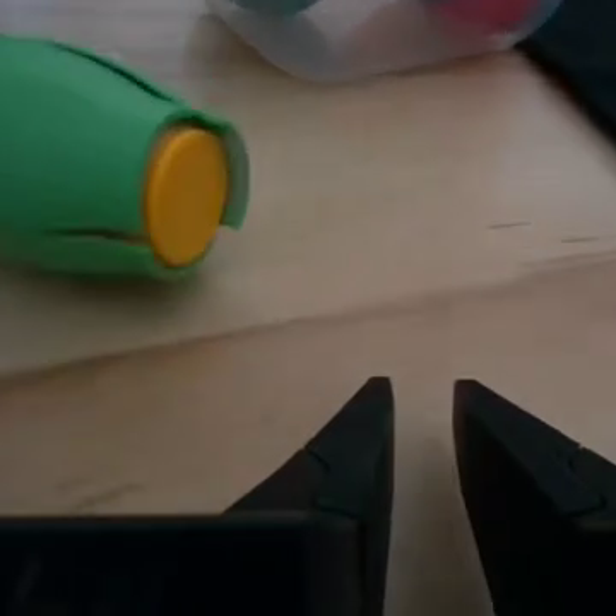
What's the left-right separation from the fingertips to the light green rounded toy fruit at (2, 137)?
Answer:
Left: 78 millimetres.
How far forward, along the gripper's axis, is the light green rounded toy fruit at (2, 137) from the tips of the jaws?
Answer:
8 millimetres.
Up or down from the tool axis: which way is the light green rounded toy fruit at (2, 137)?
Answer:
Up.
